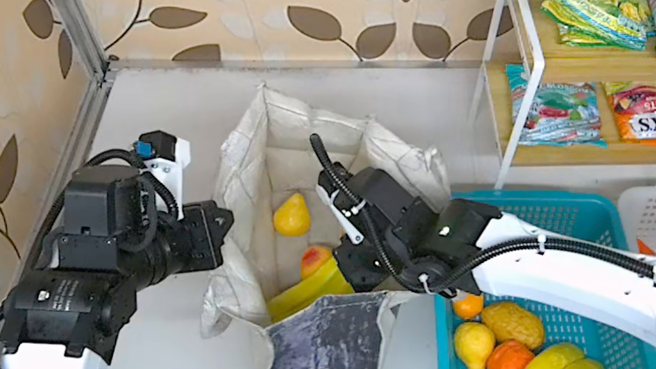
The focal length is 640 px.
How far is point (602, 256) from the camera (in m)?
0.53
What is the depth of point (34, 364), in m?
0.47
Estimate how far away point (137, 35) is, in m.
1.21
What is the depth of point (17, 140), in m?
1.01
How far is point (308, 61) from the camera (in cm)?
121.8
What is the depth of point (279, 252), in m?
0.98
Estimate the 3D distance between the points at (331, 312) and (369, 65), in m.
0.67
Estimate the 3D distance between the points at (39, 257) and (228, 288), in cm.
18.8
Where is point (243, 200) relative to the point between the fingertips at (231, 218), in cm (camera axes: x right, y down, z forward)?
0.5, -1.6, 4.4
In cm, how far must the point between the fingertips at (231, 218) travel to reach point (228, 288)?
8.6
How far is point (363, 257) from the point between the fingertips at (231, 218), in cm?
15.9
